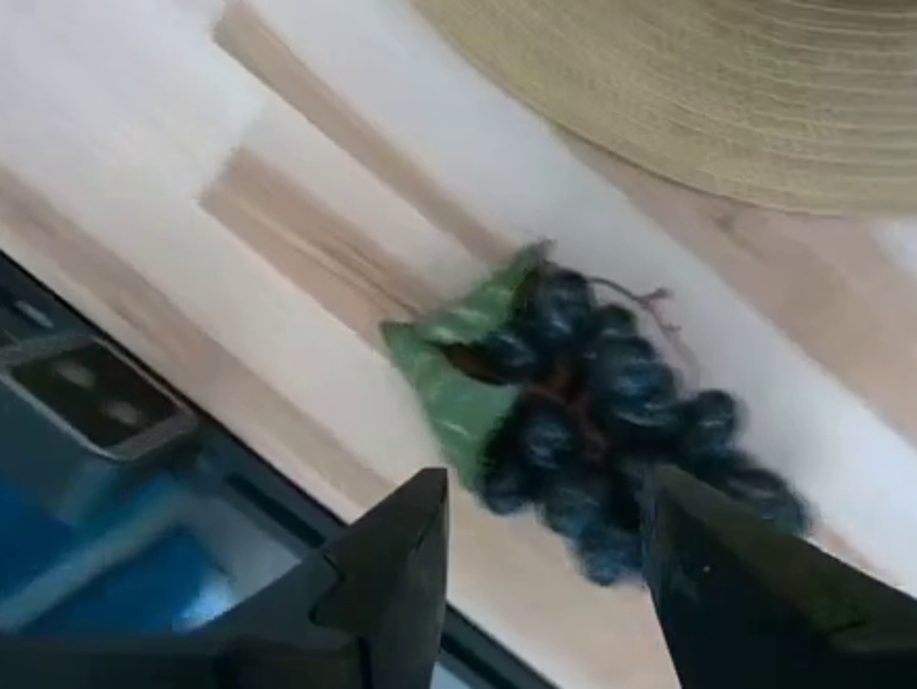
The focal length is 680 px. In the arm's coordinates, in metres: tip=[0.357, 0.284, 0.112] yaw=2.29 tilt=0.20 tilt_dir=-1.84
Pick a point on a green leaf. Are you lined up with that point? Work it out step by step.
Green leaf: at (466, 412)
Where the gripper would land: (554, 387)
Error right in the image ≈ -0.025 m
Error up in the image ≈ -0.009 m
Image right, in the arm's axes = (cos(yaw), sin(yaw)) = (cos(2.29), sin(2.29)) = (-0.659, 0.752)
Image up, in the arm's axes = (-sin(yaw), cos(yaw)) = (-0.752, -0.659)
Move = error right × image right + error up × image up = -0.025 × (-0.659, 0.752) + (-0.009) × (-0.752, -0.659) = (0.023, -0.013) m
Target = tip + move = (0.357, 0.284) + (0.023, -0.013) = (0.380, 0.271) m
Distance to move = √(0.023² + (-0.013)²) = 0.026 m
Lined up (within 0.02 m)? 0.026 ≥ 0.02, so no
